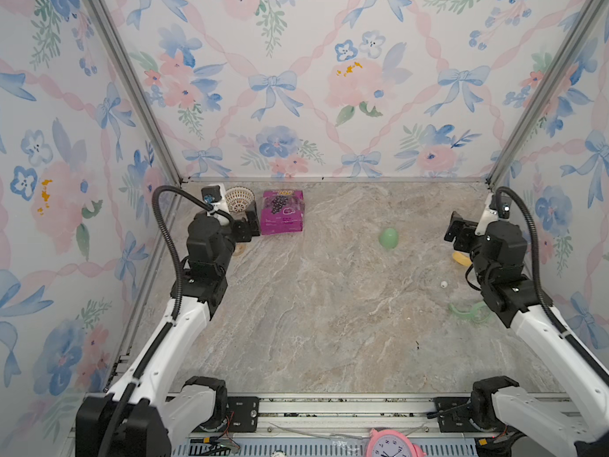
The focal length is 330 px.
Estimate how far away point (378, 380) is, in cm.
81.1
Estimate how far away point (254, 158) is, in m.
1.203
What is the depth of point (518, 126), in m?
1.080
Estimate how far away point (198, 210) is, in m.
1.142
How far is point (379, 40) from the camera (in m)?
0.897
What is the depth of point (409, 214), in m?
1.138
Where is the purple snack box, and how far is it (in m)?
(282, 211), 1.057 m
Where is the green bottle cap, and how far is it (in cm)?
(389, 237), 104.4 cm
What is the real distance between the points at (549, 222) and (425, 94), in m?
0.532
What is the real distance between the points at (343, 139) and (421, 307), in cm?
59.9
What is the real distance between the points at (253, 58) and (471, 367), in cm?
100.6
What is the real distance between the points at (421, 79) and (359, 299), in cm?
67.2
